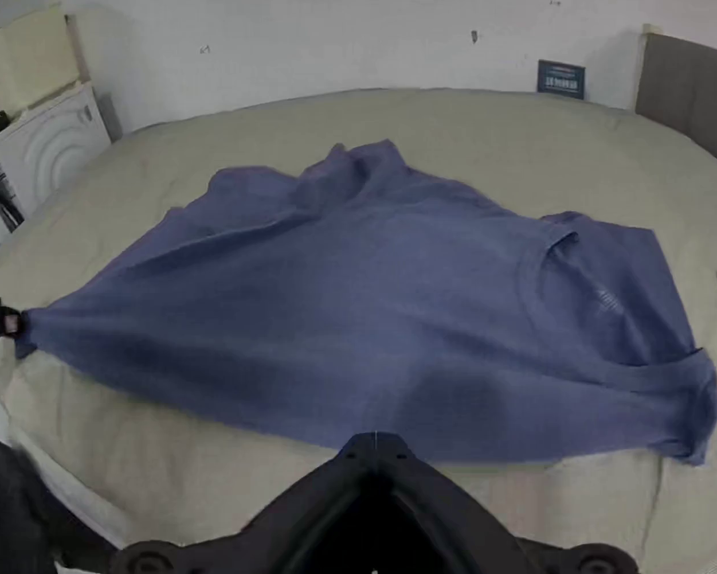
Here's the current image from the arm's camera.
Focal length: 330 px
From where the picture was taken, the spot at pixel 293,273 is about 26.2 centimetres away.
From where the picture was taken, the spot at pixel 262,491 is about 17.3 centimetres away.
From where the picture was taken, the spot at pixel 611,350 is about 18.9 centimetres away.
From where the picture was taken, the spot at pixel 203,438 is about 20.0 centimetres away.
From where the picture was taken, the spot at pixel 598,475 is about 14.5 centimetres away.
